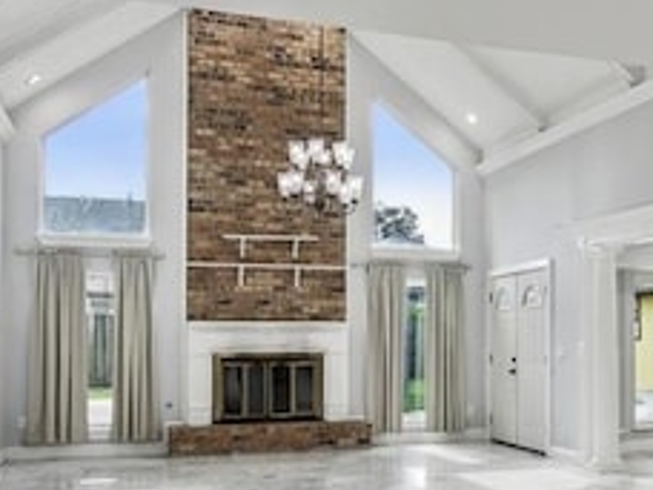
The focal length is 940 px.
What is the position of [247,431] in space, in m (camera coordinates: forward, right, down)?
(10.35, -0.81, 2.03)

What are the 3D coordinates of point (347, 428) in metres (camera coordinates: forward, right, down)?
(10.61, 0.27, 2.08)

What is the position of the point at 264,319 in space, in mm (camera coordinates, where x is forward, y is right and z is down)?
(10751, -642, 853)

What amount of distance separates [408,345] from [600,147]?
3788mm

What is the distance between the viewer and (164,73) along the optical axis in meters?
11.1

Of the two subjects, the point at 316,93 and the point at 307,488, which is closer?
the point at 307,488

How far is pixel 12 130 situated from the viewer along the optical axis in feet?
34.8

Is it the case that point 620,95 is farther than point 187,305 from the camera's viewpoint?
No

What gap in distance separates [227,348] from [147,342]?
2.73ft

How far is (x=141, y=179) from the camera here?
1107 cm

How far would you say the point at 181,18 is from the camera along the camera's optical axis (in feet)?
36.2

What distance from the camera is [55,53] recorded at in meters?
10.00

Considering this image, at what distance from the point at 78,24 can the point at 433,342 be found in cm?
502

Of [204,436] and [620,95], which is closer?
[620,95]

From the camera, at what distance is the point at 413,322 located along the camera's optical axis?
1136 cm

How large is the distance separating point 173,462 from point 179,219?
2677mm

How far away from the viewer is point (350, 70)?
11.4 metres

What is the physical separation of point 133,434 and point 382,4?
26.1 feet

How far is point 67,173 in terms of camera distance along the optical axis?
36.0 feet

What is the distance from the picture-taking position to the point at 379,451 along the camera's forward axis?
33.7 feet

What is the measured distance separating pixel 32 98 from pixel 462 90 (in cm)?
458
